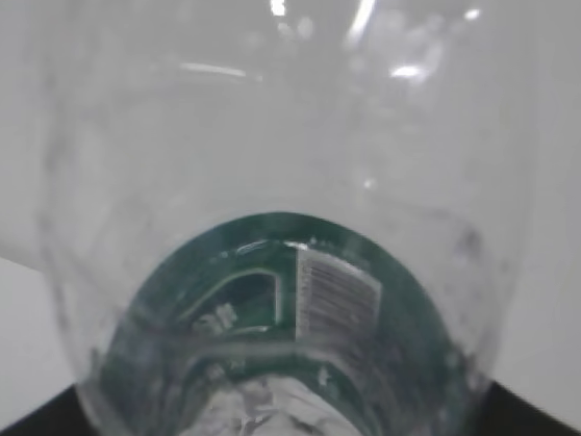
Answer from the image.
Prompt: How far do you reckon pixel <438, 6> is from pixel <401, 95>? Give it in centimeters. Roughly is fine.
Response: Around 7 cm

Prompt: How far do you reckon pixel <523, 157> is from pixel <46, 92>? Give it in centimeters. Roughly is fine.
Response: Around 39 cm

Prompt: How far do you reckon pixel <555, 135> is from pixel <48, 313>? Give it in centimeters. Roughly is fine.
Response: Around 43 cm

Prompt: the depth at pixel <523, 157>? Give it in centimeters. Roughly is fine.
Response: Around 40 cm

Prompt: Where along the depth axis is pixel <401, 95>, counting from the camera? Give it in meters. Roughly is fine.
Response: Around 0.40 m

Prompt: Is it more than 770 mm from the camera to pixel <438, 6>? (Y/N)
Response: N

